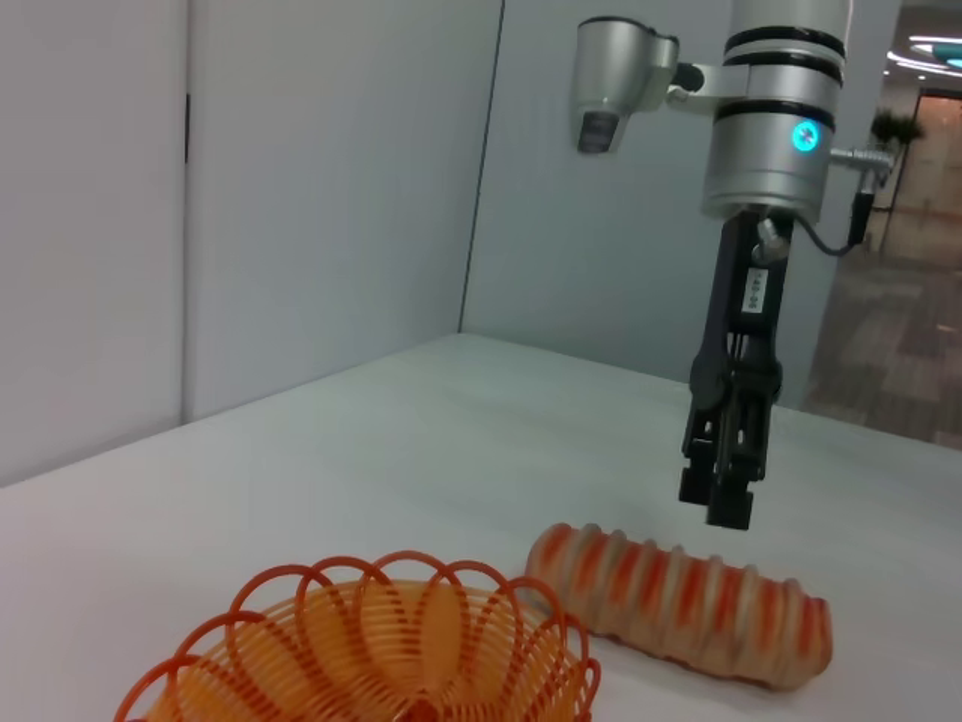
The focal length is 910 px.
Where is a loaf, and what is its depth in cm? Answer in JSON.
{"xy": [713, 617], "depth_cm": 38.6}
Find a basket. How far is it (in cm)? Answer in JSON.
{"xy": [372, 647], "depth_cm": 33.7}
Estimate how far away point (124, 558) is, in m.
0.437
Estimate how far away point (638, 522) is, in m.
0.540
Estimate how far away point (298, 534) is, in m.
0.478
